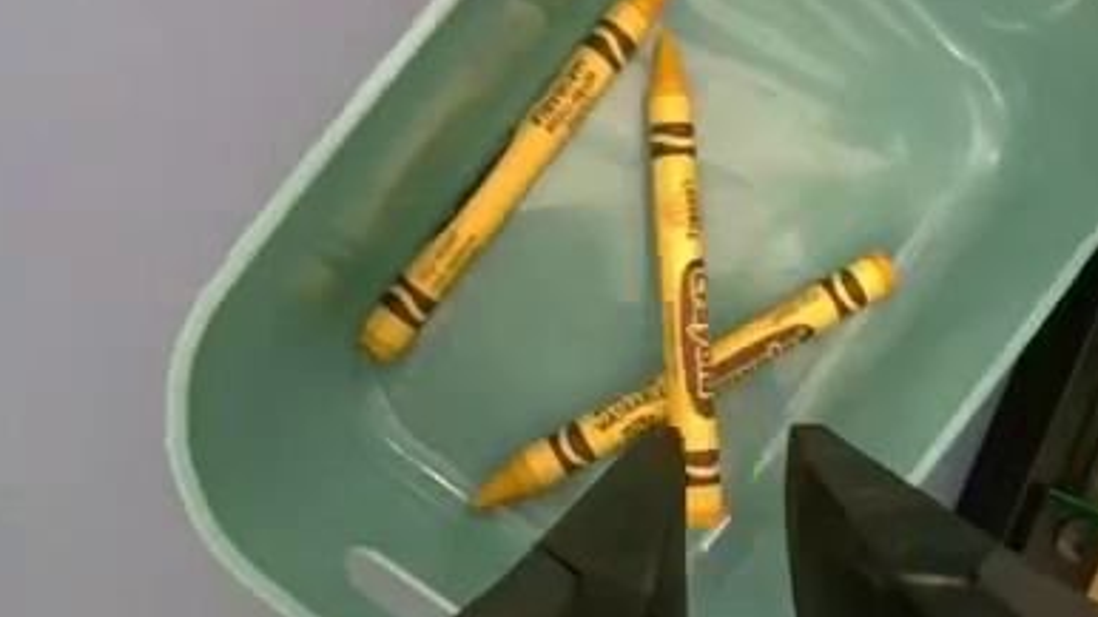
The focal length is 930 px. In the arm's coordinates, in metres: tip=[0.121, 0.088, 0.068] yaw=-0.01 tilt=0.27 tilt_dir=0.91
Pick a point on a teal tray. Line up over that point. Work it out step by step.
Teal tray: pixel (610, 228)
Going straight down, the gripper lands at: (661, 358)
Offset right in the picture ≈ -0.008 m
Offset up in the picture ≈ 0.023 m
Picture right, in the arm's axes = (cos(yaw), sin(yaw)) = (cos(-0.01), sin(-0.01)) = (1.000, -0.010)
Picture up, in the arm's axes = (-sin(yaw), cos(yaw)) = (0.010, 1.000)
Move = offset right × picture right + offset up × picture up = -0.008 × (1.000, -0.010) + 0.023 × (0.010, 1.000) = (-0.008, 0.023) m
New position = tip + move = (0.121, 0.088) + (-0.008, 0.023) = (0.113, 0.111) m
Length of the move = √((-0.008)² + 0.023²) = 0.024 m
Lined up before moving (within 0.02 m)? 0.024 ≥ 0.02, so no
